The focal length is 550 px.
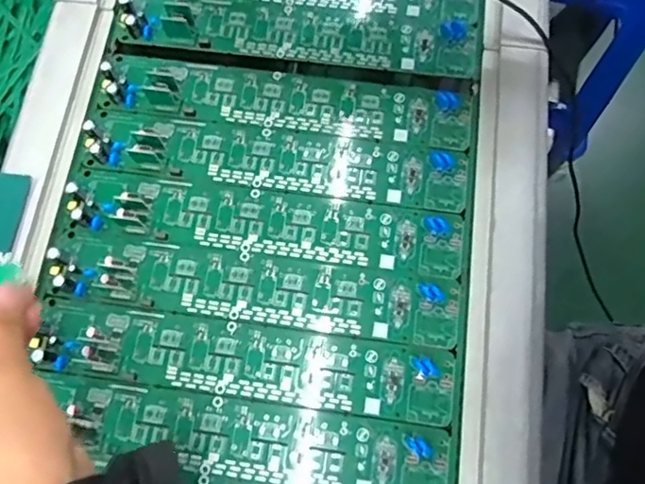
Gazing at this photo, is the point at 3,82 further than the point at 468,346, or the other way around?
the point at 3,82

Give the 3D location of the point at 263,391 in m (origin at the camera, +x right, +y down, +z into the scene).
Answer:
(-0.038, 0.096, 0.358)

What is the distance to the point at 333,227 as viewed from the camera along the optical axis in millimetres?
388

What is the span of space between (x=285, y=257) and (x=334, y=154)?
8.5 cm

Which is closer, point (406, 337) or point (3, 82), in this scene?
point (406, 337)

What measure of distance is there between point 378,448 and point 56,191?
0.279 metres

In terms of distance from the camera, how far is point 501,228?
0.369 metres

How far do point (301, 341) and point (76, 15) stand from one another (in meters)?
0.307

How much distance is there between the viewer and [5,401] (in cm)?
22.9

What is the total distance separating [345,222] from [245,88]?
13.2cm

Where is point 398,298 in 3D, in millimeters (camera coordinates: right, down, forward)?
(51, 38, 374)

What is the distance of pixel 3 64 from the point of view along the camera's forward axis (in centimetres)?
51.9

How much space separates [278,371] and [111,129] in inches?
8.56

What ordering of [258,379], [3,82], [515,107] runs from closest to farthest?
[258,379] → [515,107] → [3,82]

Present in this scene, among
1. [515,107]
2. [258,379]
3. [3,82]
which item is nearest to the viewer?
[258,379]

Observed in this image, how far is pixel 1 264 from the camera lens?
285mm

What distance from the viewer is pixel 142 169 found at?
40.1 centimetres

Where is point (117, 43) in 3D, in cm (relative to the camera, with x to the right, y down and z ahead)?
(-16.2, -15.6, 43.9)

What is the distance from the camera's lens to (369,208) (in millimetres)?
392

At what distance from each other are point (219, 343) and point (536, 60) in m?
0.308

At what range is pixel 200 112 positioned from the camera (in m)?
0.416

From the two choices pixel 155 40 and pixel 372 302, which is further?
pixel 155 40

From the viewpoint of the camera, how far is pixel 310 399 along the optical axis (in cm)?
35.6
